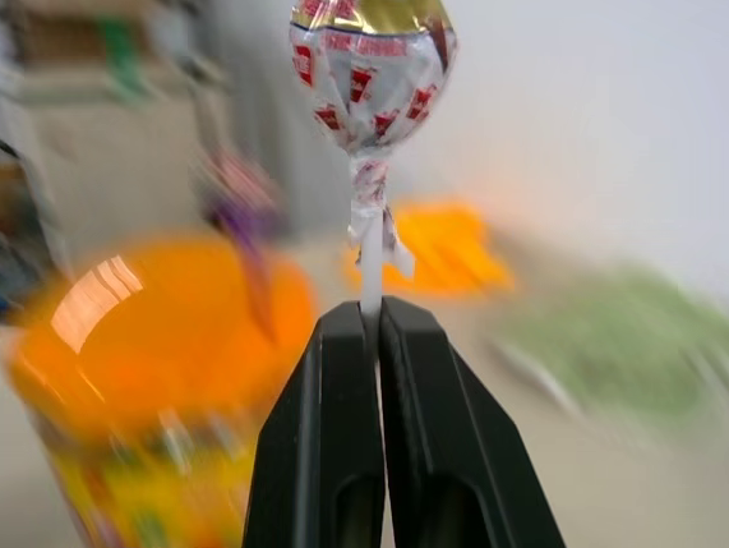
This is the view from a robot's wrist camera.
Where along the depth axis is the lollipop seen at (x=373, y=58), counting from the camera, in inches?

about 4 in

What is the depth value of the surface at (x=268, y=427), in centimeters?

about 6 cm

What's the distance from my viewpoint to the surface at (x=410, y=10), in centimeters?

about 10 cm

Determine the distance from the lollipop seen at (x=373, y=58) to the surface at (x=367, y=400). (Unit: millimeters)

about 68 mm

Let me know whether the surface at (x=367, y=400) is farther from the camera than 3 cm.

yes

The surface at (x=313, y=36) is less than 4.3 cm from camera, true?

no

